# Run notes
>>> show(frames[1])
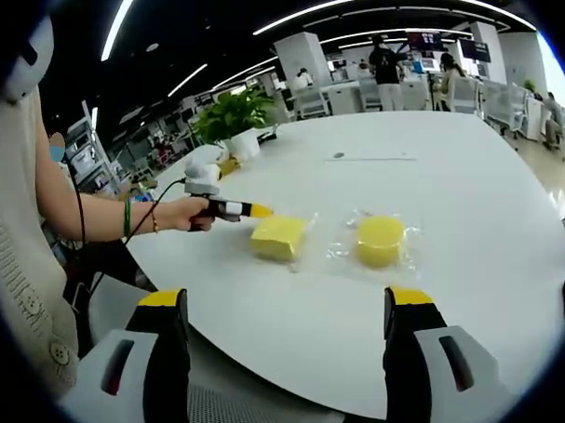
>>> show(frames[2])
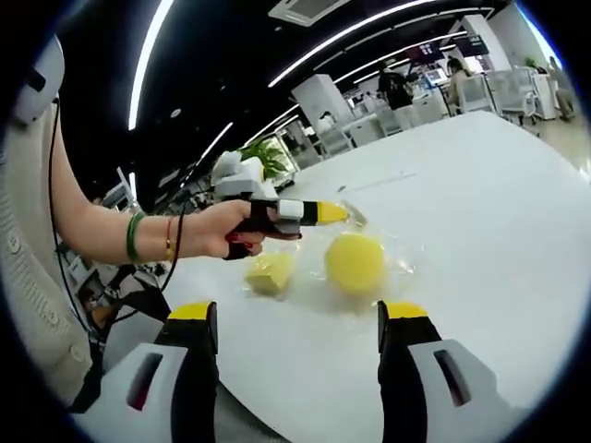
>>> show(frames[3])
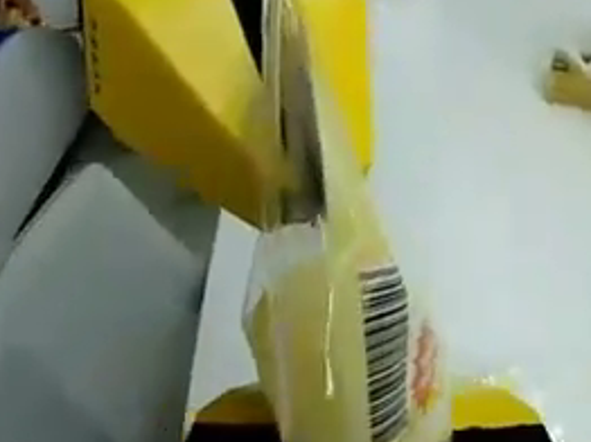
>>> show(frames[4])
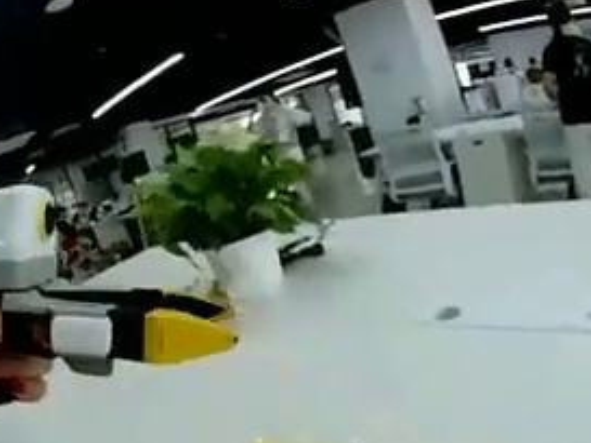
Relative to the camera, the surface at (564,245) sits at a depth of 73.6 centimeters.
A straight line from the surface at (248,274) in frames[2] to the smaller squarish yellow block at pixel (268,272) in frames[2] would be 5.7 centimeters long.
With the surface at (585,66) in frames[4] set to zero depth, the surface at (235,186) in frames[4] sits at -134.9 centimeters.
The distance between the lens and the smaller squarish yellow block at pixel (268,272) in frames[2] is 34.3 centimeters.
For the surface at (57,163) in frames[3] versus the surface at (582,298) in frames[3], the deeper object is the surface at (57,163) in frames[3].
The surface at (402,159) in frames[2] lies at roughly 55.4 centimeters from the camera.
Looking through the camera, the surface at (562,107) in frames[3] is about 61.0 centimeters away.
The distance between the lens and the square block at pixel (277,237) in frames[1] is 33.4 centimeters.
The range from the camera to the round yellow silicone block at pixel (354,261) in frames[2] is 24.5 centimeters.
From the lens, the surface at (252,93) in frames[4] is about 586.2 centimeters away.
